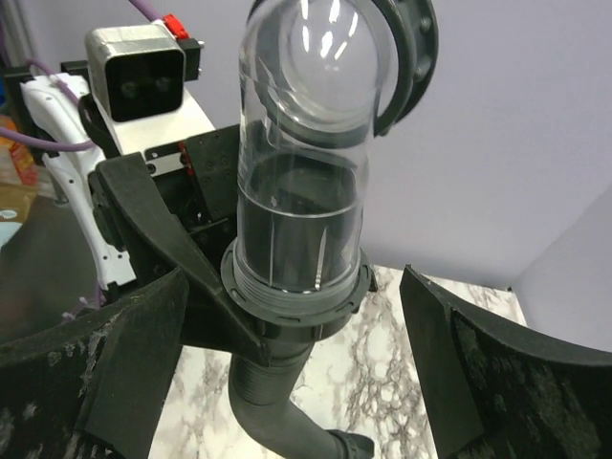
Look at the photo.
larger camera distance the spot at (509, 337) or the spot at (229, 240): the spot at (229, 240)
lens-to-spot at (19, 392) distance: 62 millimeters
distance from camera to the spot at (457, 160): 686 millimeters
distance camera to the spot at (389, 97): 125 millimeters
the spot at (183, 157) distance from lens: 220 millimeters
